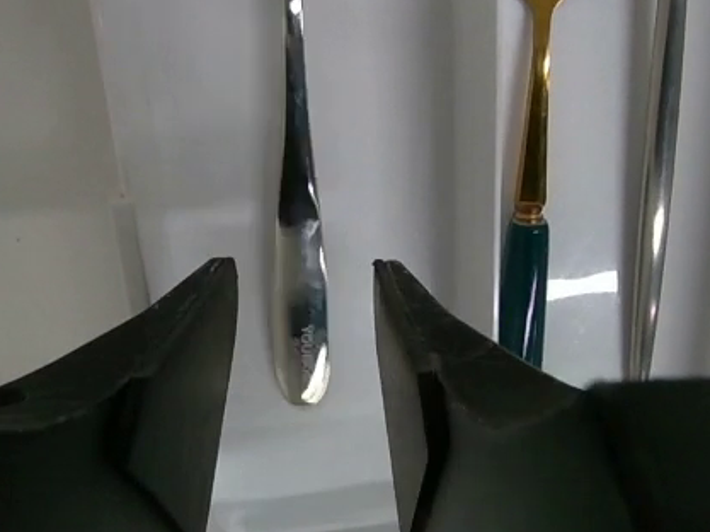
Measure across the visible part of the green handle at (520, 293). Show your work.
Physical size ≈ 1.3 cm
Edge pixels: (499, 292), (545, 295)
Apparent size = √((545 − 499)² + (295 − 292)²) = 46 px
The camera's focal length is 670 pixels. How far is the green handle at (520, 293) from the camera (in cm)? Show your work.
Distance = focal length × physical size ÷ apparent size = 670 × 1.3 ÷ 46 = 18.9 cm
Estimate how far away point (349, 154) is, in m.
0.173
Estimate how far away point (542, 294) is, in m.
0.184
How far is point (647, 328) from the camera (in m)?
0.196
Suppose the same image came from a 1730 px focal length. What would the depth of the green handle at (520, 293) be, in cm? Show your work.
Distance = focal length × physical size ÷ apparent size = 1730 × 1.3 ÷ 46 = 48.9 cm
